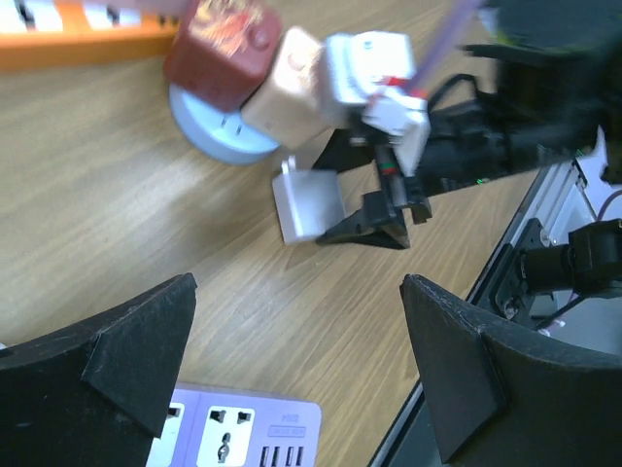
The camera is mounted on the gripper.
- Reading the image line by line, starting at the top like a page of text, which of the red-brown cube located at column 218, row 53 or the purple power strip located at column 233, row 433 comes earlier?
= the red-brown cube
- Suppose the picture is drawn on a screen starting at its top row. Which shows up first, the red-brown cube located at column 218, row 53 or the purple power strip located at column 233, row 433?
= the red-brown cube
